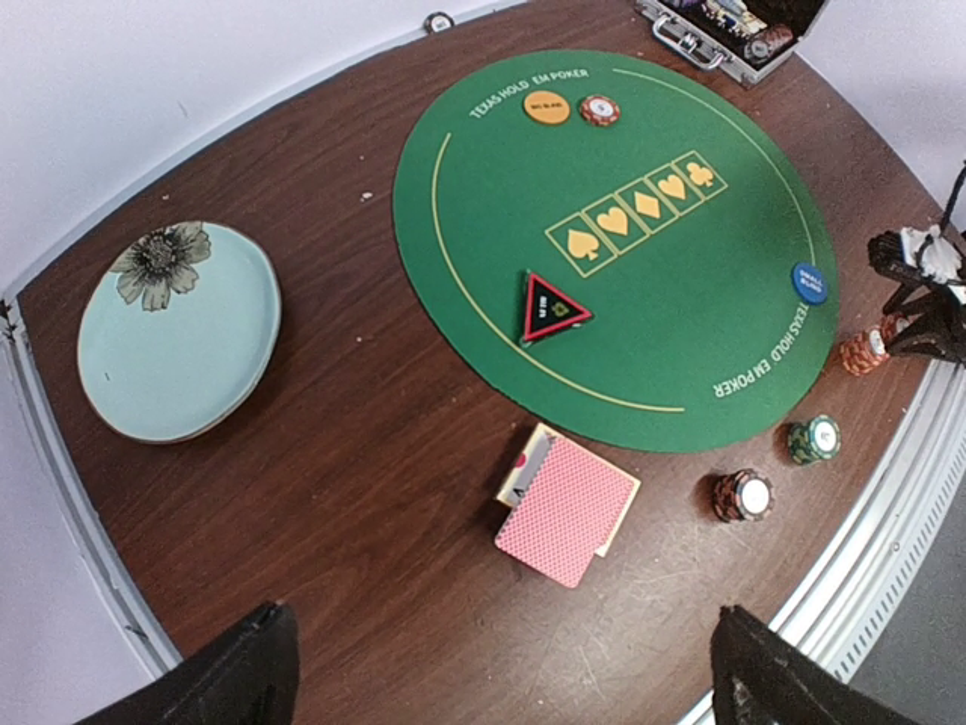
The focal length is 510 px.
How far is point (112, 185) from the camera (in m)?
0.41
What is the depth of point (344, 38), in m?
0.48
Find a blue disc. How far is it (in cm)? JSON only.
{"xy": [809, 286], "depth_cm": 46.4}
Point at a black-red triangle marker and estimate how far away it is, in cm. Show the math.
Position in the image: (551, 313)
Edge pixels: (525, 308), (591, 313)
Size in pixels = √((591 − 525)² + (313 − 308)²) = 66 px
True size ≈ 5.5 cm
Distance from the camera = focal length × true size ÷ size in pixels = 510 × 5.5 ÷ 66 = 42.5 cm
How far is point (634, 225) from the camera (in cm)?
45.7
